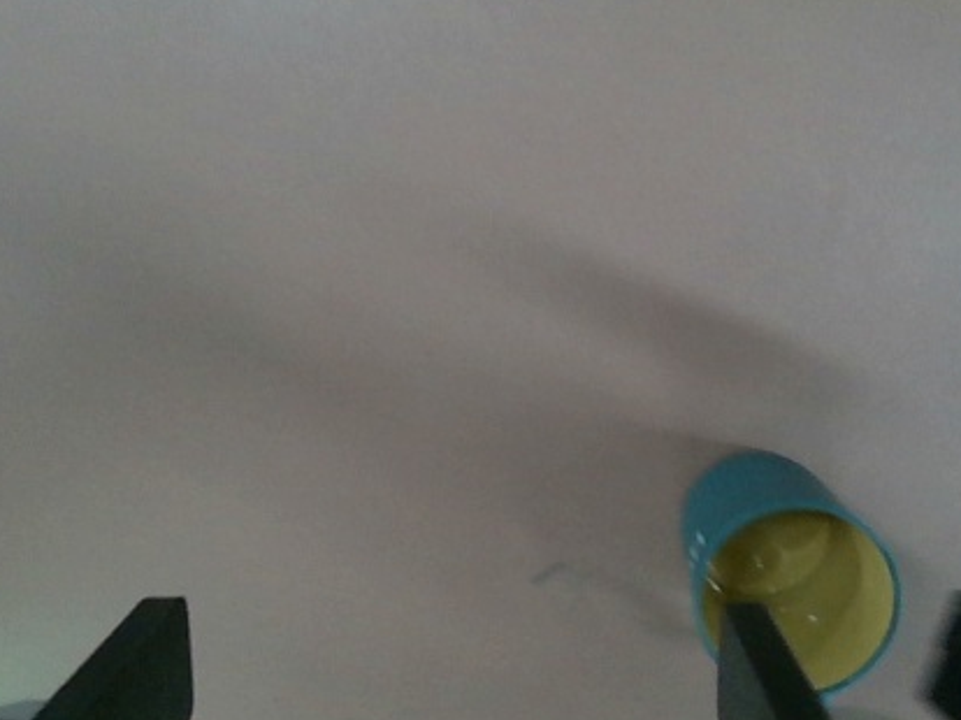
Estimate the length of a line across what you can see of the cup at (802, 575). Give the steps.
Physical size ≈ 10.1 cm
Edge pixels: (683, 532), (900, 610)
Apparent size = sqrt((900 - 683)^2 + (610 - 532)^2) = 231 px
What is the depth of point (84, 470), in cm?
48.7
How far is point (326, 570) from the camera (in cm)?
47.9
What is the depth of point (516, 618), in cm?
47.1
